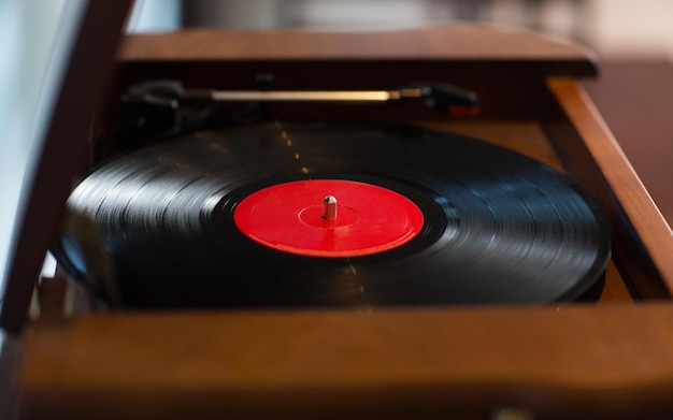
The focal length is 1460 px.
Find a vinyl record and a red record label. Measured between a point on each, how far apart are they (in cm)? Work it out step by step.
Vinyl record: pixel (369, 243), depth ≈ 76.3 cm
Red record label: pixel (315, 225), depth ≈ 78.2 cm
Gap in the image plane ≈ 3.0 cm
Depth gap = 78.2 - 76.3 = 1.9 cm
Distance = sqrt(gap in the image plane^2 + depth gap^2) = sqrt(3.0^2 + 1.9^2) = 3.6 cm
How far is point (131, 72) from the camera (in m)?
1.01
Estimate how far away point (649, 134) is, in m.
0.98
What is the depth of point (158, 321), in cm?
64.6
